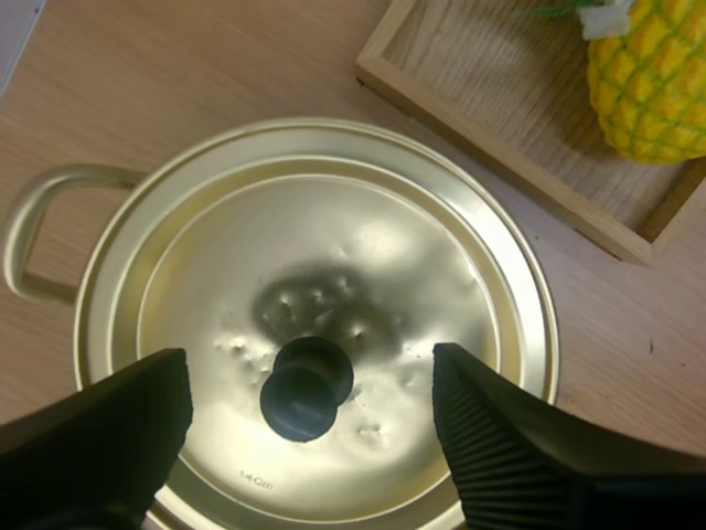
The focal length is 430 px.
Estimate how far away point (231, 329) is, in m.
0.152
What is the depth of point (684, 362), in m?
0.220
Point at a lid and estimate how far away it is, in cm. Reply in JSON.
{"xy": [285, 231], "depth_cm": 14.8}
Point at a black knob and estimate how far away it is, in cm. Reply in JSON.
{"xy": [310, 381], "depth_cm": 12.4}
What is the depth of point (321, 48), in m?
0.204
